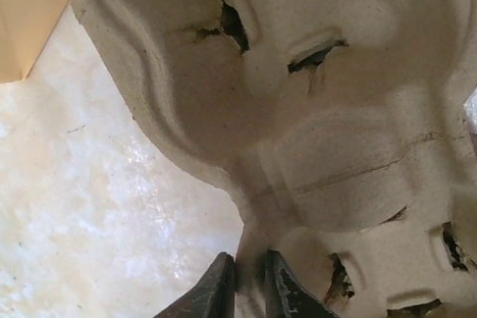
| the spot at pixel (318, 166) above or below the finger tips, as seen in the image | Above. |
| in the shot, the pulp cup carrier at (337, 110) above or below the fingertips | Above. |
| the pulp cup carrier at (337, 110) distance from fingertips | 5.8 centimeters. |
